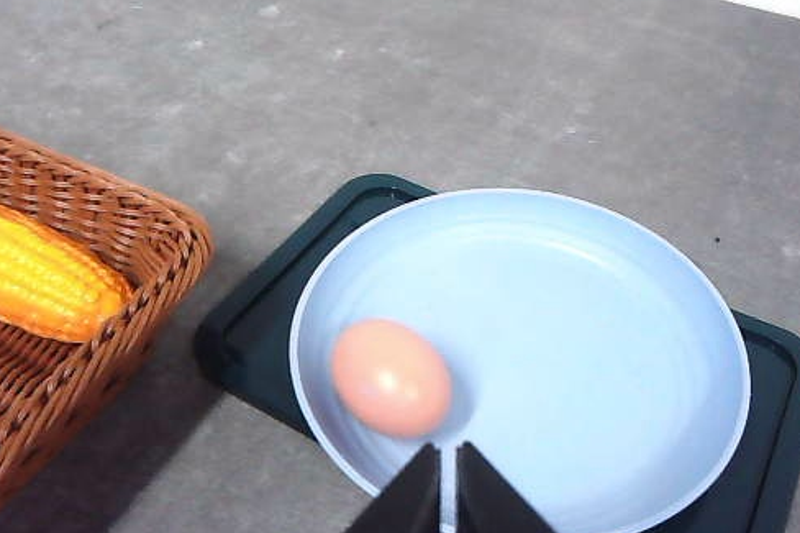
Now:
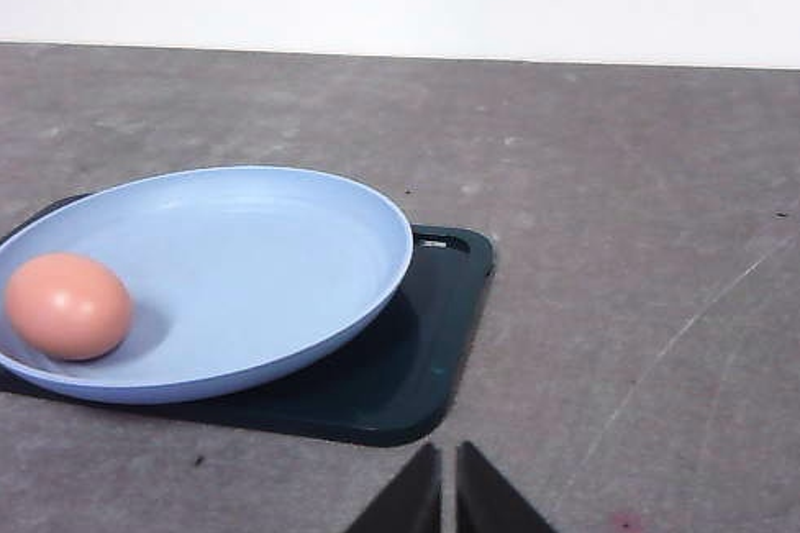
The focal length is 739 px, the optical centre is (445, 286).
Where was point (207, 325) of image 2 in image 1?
[509, 414]
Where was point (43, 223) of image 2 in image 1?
[354, 240]
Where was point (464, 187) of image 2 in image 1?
[785, 247]
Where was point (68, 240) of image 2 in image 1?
[373, 259]
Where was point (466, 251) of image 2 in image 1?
[791, 369]
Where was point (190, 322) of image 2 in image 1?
[492, 403]
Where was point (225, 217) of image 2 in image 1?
[524, 249]
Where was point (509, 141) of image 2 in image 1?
out of view
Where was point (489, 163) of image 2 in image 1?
out of view
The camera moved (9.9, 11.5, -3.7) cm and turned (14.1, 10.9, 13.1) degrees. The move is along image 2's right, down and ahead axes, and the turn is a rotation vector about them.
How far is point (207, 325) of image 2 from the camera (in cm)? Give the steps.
In image 1: (509, 414)
Lens distortion: small
Without the rotation = (509, 414) rotated by (-14.1, -10.9, -13.1) degrees = (419, 609)
Parallax in y = 609 - 325 = 284 px
Pixels from centre = 609 - 286 = 323 px
Depth = (focal length × move down - pixels from centre × move ahead) / parallax = (739 × 11.5 - 323 × (-3.7)) / 284 = (8498.5 - (-1195.1)) / 284 = 9693.6 / 284 = 34.1 cm
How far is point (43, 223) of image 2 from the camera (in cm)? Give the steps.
In image 1: (354, 240)
Lens distortion: small
Without the rotation = (354, 240) rotated by (-14.1, -10.9, -13.1) degrees = (216, 465)
Parallax in y = 465 - 223 = 242 px
Pixels from centre = 465 - 286 = 179 px
Depth = (focal length × move down - pixels from centre × move ahead) / parallax = (739 × 11.5 - 179 × (-3.7)) / 242 = (8498.5 - (-662.3)) / 242 = 9160.8 / 242 = 37.9 cm
